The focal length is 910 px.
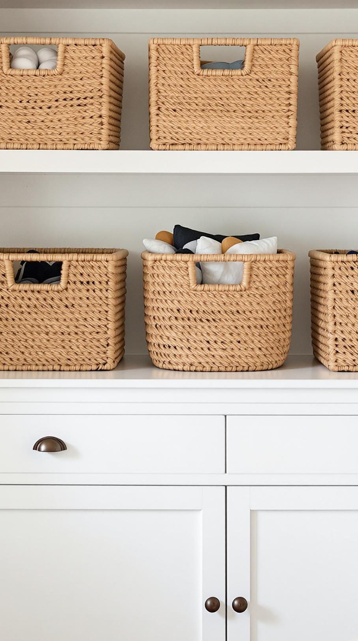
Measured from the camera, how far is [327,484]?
197 centimetres

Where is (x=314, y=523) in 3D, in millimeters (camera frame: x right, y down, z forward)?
(296, 444, 1978)

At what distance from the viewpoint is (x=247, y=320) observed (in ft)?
6.67

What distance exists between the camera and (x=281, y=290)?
80.7 inches

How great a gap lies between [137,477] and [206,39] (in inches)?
39.0

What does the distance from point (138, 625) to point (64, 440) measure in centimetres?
44

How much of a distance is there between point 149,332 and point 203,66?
24.5 inches

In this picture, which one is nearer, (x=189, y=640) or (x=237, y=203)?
(x=189, y=640)

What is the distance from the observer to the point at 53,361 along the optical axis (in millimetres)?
2087

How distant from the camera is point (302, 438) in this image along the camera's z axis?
1968 mm

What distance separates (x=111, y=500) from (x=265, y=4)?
4.20 ft

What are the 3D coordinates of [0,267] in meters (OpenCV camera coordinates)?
(-0.40, -0.12, 2.08)

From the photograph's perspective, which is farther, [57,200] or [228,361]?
[57,200]

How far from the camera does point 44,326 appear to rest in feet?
6.82

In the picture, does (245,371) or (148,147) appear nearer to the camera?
(245,371)

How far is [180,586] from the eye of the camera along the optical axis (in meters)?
2.00

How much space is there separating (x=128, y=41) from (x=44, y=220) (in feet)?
1.69

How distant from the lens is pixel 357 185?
7.81 feet

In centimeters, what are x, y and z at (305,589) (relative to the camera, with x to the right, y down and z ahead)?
(28, 59, 198)

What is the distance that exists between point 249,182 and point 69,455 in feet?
2.85

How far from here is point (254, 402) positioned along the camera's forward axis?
1.97 metres
